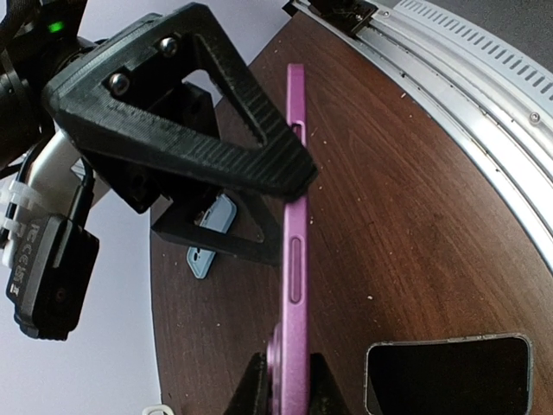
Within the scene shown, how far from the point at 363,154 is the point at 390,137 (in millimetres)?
39

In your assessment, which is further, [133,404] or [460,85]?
[133,404]

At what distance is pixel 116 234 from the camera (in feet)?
2.435

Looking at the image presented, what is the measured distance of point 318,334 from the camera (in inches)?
11.85

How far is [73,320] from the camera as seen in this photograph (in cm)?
10.8

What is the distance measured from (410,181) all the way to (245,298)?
272mm

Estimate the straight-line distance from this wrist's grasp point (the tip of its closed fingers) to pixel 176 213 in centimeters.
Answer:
10.5

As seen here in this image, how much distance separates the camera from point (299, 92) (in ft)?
0.336

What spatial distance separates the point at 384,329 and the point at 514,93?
0.261 metres

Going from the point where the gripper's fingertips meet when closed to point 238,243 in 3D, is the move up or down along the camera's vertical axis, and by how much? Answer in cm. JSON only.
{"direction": "up", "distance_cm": 3.9}

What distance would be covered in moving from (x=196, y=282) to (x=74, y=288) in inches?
16.85

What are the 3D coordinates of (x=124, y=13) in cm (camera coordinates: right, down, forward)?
(-36.2, -46.1, 48.2)

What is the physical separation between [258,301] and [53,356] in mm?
499

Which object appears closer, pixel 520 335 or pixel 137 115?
pixel 137 115

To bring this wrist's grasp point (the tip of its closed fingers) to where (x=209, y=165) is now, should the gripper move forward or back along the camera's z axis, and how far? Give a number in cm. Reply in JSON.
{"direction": "back", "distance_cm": 1.9}

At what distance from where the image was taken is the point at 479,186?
0.717 ft

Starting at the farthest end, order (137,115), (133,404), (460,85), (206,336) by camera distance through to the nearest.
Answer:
(133,404), (206,336), (460,85), (137,115)

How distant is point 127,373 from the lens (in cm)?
53.4

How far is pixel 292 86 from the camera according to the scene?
0.104 m

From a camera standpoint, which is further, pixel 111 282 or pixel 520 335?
pixel 111 282

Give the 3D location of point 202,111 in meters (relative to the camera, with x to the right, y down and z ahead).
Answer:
(-0.042, -0.054, 0.138)

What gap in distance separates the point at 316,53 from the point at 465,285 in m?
0.425

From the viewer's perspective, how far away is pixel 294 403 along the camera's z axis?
6.1 centimetres

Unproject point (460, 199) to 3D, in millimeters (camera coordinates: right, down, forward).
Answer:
(159, -15, 229)

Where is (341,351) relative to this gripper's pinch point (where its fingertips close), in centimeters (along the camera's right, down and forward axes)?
(5.8, 8.6, 18.1)

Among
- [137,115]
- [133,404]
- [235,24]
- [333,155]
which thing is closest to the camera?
[137,115]

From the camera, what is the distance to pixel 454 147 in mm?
244
